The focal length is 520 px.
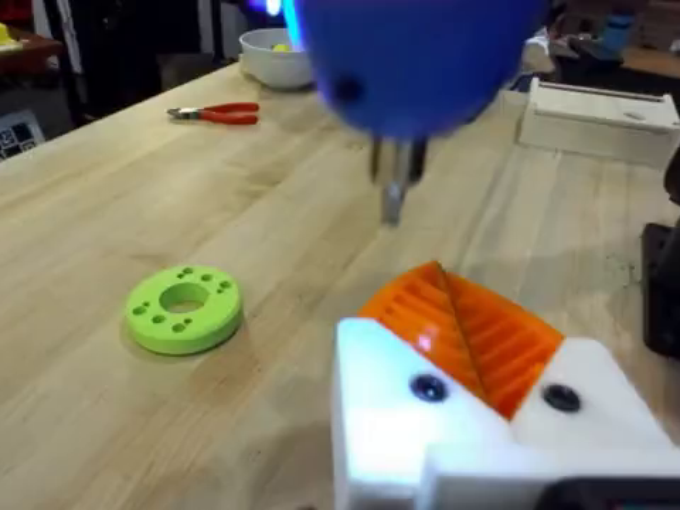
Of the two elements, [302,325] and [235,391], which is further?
[302,325]

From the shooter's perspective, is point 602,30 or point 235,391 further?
point 602,30

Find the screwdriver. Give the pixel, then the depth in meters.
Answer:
(420,58), 0.075 meters

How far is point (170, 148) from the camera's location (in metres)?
0.660

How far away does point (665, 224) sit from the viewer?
55.3cm

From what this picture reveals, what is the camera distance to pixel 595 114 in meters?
0.693

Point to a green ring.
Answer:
[183,308]

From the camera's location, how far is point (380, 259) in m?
0.489

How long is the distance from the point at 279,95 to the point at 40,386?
62.1cm

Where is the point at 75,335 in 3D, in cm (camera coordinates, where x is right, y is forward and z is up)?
(-20.2, 38.4, -6.1)

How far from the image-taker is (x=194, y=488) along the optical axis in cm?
29.4

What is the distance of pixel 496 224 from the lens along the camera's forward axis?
55.2 centimetres

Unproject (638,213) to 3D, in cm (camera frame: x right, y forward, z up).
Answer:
(33.0, 59.0, 4.6)

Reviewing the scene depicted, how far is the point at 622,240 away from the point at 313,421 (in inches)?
15.35

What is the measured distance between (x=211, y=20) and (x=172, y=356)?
94.52 inches

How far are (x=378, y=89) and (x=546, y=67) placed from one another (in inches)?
46.99

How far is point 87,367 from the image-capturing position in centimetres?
36.0

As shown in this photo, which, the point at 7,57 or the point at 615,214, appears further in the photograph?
the point at 7,57

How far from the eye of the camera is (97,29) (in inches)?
83.05
